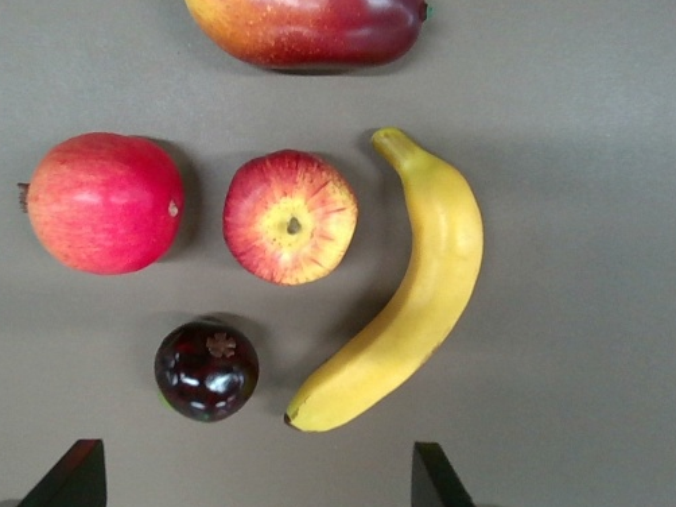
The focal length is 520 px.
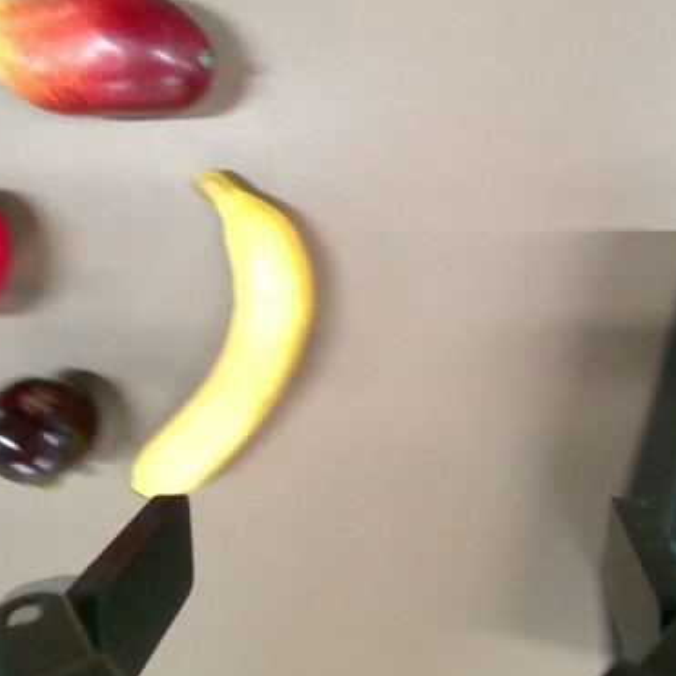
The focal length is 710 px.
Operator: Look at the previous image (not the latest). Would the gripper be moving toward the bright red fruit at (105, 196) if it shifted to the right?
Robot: nope
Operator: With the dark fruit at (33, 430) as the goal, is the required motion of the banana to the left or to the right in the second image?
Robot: left
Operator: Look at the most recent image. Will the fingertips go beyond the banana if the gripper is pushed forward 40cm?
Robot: yep
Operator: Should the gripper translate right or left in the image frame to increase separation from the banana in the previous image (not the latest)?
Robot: left
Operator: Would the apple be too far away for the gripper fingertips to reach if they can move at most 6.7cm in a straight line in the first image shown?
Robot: yep
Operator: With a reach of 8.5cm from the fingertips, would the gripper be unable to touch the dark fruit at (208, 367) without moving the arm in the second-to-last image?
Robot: yep
